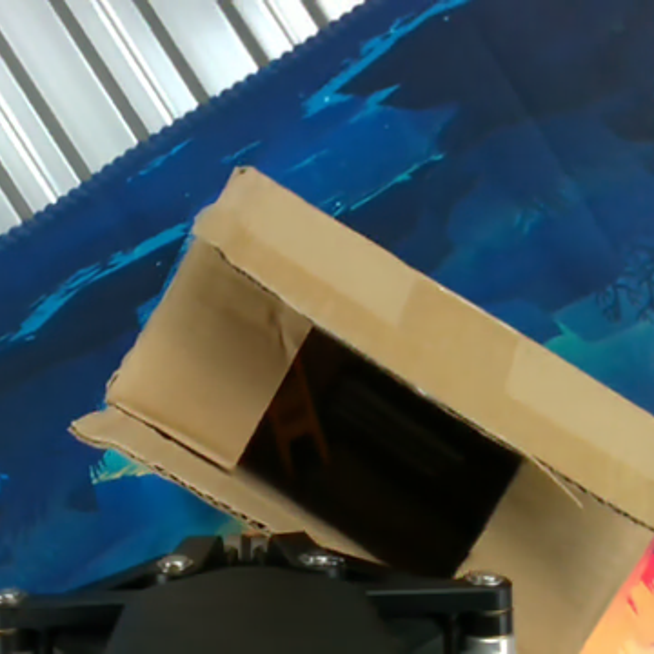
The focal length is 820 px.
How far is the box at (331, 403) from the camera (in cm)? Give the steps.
True size: about 20.7 cm
Edges: (162, 300), (623, 580)
Apparent size = sqrt((623 - 162)^2 + (580 - 300)^2) = 539 px
Distance from the camera = focal length * true size / apparent size = 820 * 20.7 / 539 = 31.5 cm
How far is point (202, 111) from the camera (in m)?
0.461
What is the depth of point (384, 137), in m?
0.459
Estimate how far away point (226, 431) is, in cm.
32.1
